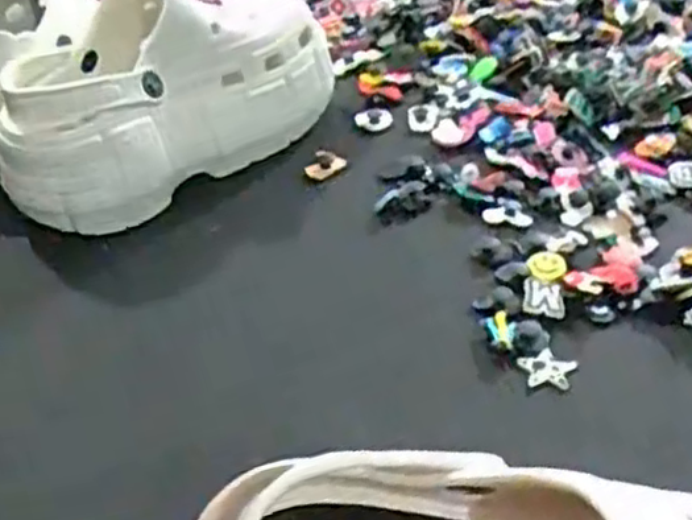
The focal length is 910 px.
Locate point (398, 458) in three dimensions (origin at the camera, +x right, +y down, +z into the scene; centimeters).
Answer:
(1.6, 6.1, 27.8)

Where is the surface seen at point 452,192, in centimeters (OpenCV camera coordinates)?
(6.7, -4.2, 59.5)

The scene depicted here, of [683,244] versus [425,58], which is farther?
[425,58]

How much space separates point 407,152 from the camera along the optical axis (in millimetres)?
636

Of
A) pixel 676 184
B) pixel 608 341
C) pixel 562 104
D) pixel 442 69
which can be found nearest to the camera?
pixel 608 341

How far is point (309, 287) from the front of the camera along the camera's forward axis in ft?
1.80

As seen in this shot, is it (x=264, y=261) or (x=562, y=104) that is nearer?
(x=264, y=261)

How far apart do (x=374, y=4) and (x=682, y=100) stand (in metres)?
0.28

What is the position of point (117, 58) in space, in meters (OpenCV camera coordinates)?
(-0.150, -0.130, 0.597)

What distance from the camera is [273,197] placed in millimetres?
599

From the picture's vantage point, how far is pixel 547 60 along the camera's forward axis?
28.50 inches

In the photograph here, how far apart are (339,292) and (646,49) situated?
345 millimetres

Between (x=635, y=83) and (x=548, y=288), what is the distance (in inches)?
9.66

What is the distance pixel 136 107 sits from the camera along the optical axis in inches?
21.48

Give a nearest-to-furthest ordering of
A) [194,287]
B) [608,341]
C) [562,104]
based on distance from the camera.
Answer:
[608,341]
[194,287]
[562,104]

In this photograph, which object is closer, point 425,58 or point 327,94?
point 327,94

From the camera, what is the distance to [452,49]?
2.433ft

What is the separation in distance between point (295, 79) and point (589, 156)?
202mm

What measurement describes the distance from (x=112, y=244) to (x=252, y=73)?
15.2 centimetres

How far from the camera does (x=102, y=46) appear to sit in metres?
0.59

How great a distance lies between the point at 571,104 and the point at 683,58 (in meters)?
0.12

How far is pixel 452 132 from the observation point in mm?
650

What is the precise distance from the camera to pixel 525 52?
724 mm
